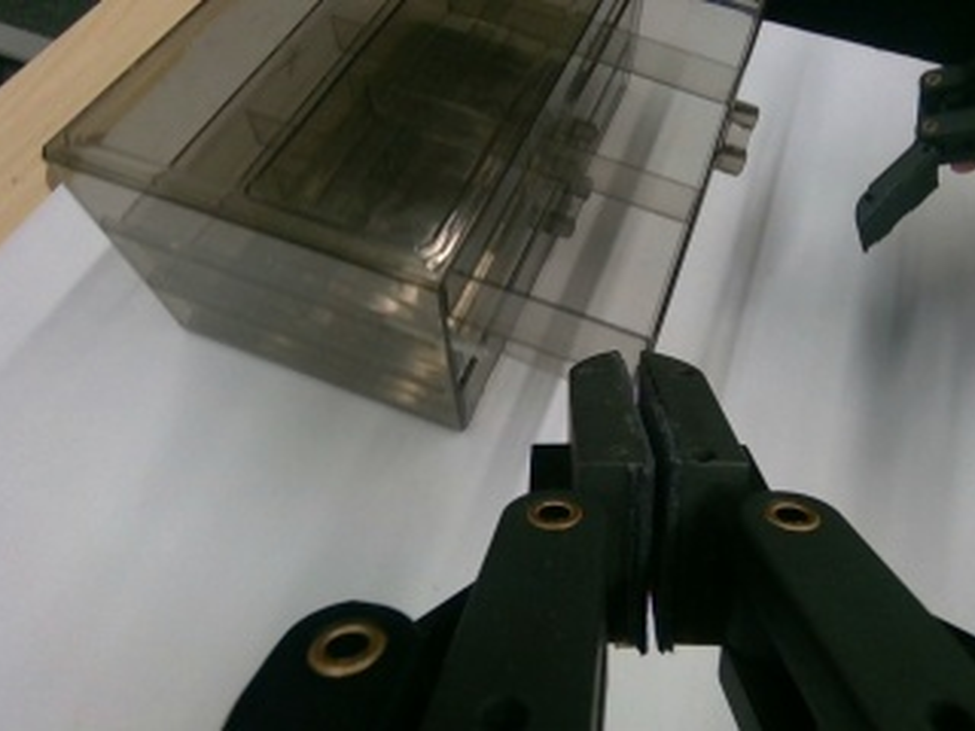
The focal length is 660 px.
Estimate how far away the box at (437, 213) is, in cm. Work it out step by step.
True size: about 19.9 cm
Opposite edges: (92, 213), (693, 213)
Size in pixels = 693 - 92 = 601 px
Depth = focal length * true size / size in pixels = 660 * 19.9 / 601 = 21.9 cm
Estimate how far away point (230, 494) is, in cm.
25.7
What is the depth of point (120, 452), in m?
0.261
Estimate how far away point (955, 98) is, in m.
0.249
